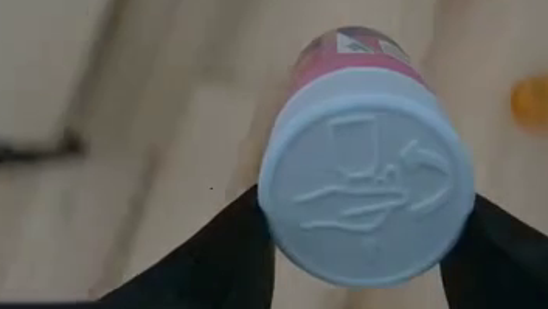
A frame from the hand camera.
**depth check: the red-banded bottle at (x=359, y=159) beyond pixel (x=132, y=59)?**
No

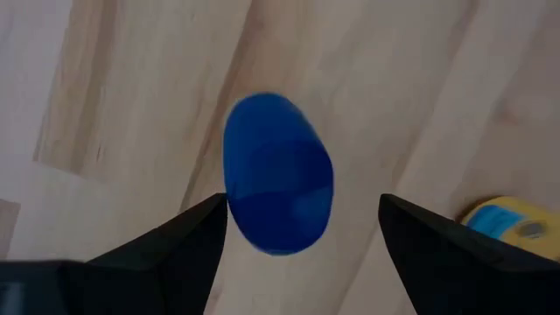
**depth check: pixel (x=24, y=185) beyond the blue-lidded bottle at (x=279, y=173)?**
Yes

